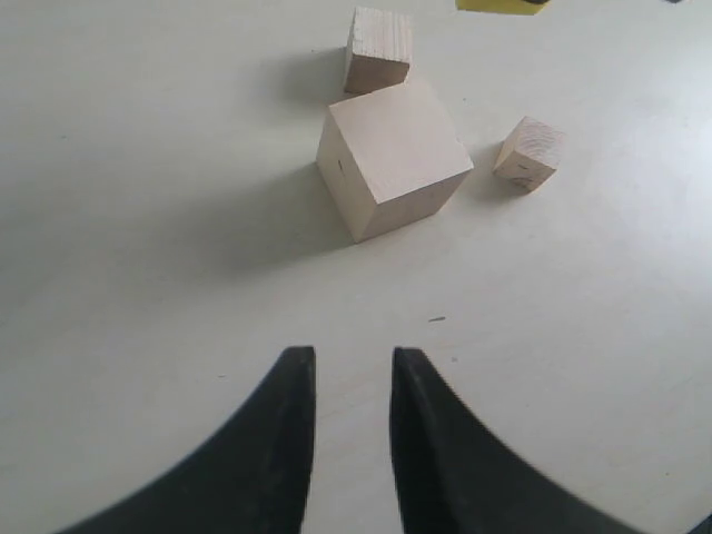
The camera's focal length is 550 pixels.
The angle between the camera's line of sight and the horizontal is 69 deg.
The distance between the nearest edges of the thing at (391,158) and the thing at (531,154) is 0.066m.
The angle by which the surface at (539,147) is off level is 1 deg.
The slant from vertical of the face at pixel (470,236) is 90 deg.
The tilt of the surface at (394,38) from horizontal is 3 deg.
